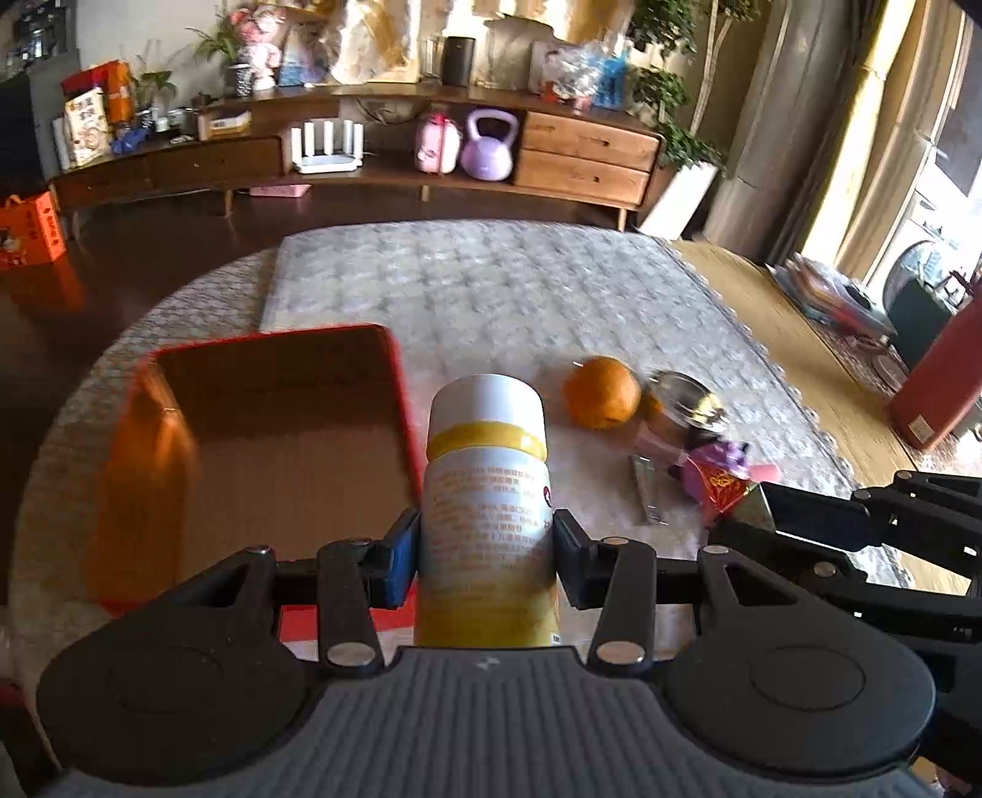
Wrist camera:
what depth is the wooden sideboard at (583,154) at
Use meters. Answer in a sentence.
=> The z-distance from the camera to the wooden sideboard at (583,154) is 1.461 meters.
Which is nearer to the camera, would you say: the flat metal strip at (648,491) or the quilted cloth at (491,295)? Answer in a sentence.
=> When the flat metal strip at (648,491) and the quilted cloth at (491,295) are compared by distance to the camera, the closer is the flat metal strip.
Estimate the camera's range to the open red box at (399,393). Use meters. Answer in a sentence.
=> The open red box at (399,393) has a depth from the camera of 0.274 meters.
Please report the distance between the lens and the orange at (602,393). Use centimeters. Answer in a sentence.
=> From the lens, the orange at (602,393) is about 31.9 centimeters away.
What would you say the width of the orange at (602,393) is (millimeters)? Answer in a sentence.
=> A grasp on the orange at (602,393) requires a jaw opening of about 58 millimeters.
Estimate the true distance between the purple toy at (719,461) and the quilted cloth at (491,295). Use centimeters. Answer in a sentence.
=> The quilted cloth at (491,295) lies at a distance from the purple toy at (719,461) of about 27.6 centimeters.
